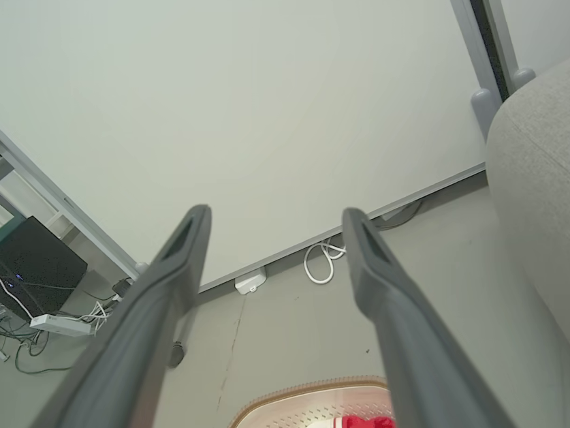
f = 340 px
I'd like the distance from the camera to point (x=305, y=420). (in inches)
Around 20.7 in
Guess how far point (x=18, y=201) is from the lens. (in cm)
Around 224.5 cm
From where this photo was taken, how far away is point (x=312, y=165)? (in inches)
Around 30.4 in
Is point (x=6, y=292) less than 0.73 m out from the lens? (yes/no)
No
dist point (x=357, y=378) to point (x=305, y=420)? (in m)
Around 0.139 m
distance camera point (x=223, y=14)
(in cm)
Around 60.0 cm
